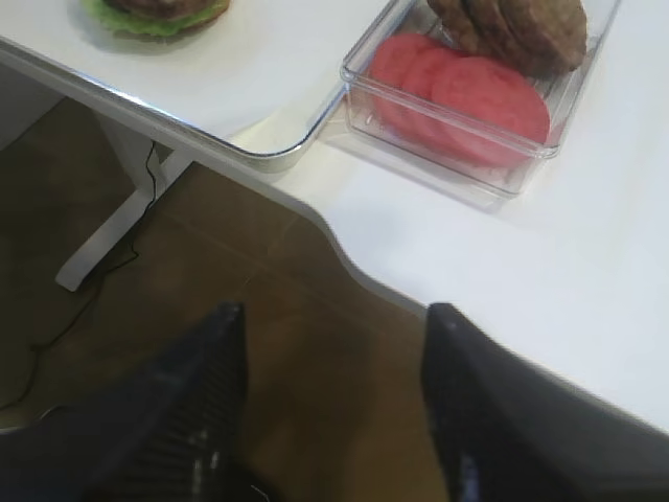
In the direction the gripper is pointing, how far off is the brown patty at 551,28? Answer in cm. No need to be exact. 24 cm
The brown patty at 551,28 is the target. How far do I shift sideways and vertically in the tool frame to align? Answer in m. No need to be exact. 0.13 m right; 0.07 m up
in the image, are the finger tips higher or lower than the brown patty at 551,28 lower
